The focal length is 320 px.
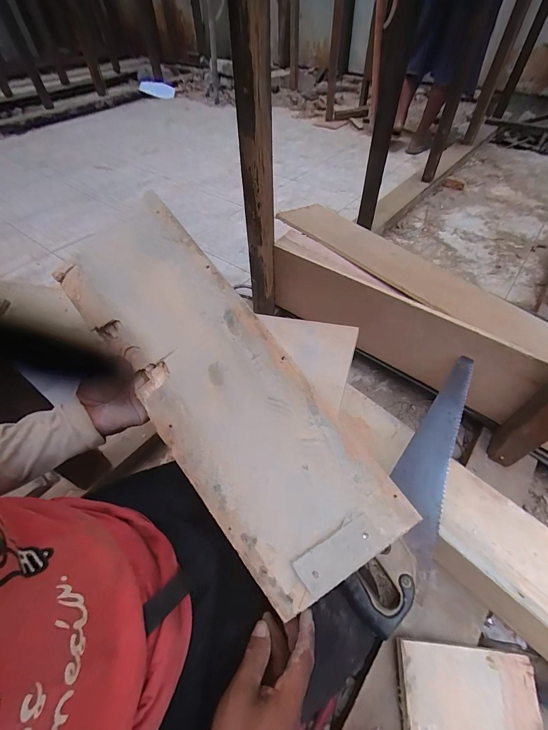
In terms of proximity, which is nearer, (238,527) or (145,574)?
(145,574)

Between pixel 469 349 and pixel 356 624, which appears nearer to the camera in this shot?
pixel 356 624

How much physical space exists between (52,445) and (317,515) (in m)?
0.335

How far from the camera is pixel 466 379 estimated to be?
1.990 ft

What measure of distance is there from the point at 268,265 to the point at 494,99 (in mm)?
2240

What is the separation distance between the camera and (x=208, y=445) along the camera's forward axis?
0.411 metres

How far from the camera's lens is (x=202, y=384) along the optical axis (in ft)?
1.402

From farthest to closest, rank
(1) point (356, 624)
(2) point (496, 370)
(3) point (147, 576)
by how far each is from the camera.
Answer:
(2) point (496, 370) → (1) point (356, 624) → (3) point (147, 576)

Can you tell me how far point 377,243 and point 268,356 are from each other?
768 mm

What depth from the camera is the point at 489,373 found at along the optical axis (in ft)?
2.127

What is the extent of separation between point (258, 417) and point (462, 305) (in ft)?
2.265

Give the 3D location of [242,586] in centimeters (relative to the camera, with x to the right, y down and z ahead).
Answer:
(-4.1, 28.8, 41.3)

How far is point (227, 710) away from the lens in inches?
11.62

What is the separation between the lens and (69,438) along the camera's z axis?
1.307 feet

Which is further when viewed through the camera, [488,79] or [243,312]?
[488,79]

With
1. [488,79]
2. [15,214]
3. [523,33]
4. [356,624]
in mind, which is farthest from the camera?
[488,79]

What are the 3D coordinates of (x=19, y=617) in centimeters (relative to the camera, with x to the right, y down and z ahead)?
(-16.9, 16.8, 21.1)

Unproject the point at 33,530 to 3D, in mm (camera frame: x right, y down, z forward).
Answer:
(-214, 148, 282)

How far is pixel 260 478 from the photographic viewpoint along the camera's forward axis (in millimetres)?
398

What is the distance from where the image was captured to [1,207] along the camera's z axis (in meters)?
1.541

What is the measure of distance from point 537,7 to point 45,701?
3021 mm

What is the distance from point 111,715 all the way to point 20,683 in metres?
0.108

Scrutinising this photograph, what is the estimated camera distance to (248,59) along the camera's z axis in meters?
0.516
